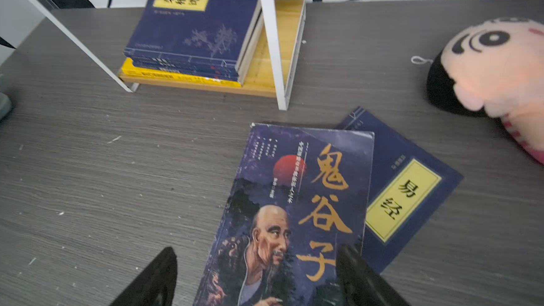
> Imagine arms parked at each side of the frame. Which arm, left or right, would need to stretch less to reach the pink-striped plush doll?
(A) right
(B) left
(A)
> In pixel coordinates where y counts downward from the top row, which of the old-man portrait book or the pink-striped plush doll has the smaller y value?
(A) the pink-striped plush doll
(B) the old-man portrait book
(A)
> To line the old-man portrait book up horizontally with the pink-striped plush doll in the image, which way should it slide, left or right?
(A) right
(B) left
(A)
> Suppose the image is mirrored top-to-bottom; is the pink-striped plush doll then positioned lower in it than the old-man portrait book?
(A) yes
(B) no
(A)
